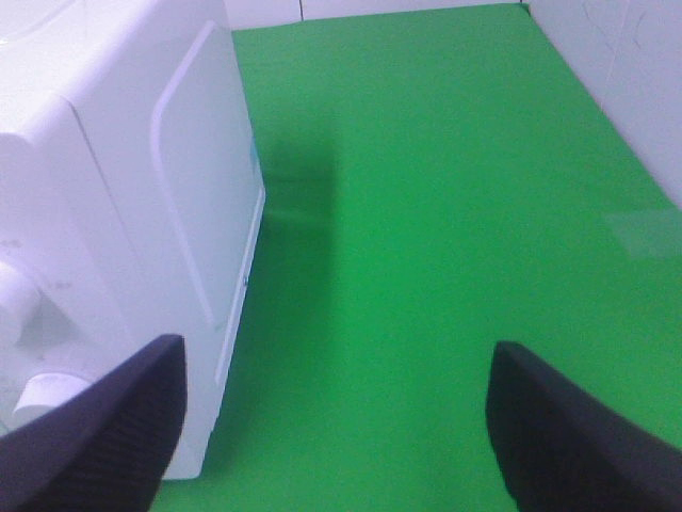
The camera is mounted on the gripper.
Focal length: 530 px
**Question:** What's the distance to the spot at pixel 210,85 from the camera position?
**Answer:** 368 mm

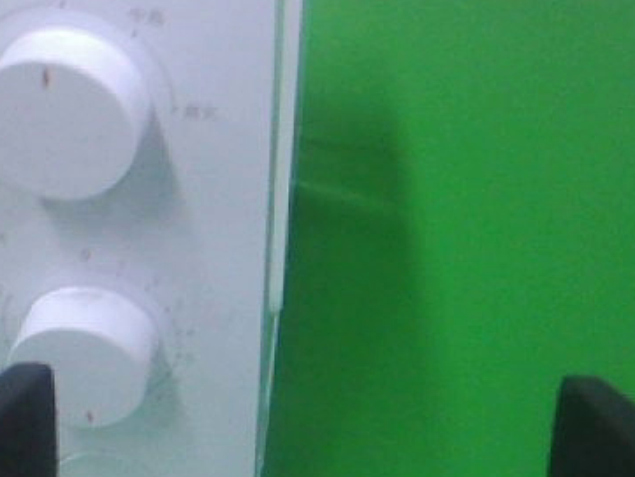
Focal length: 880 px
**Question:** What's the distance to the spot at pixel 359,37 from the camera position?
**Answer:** 690 mm

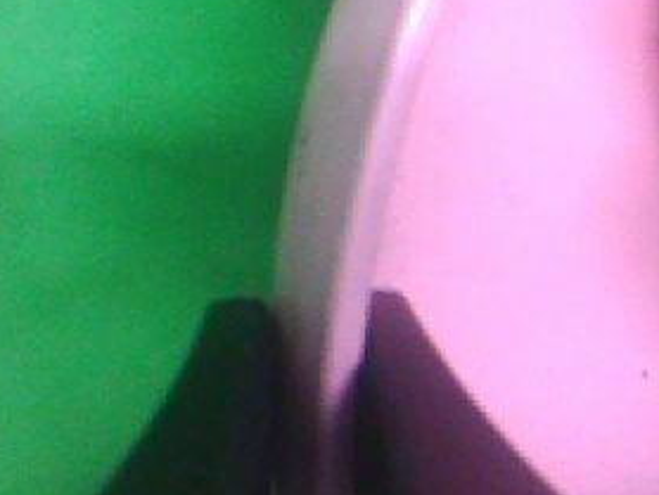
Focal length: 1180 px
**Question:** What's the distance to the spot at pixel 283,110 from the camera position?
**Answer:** 188 mm

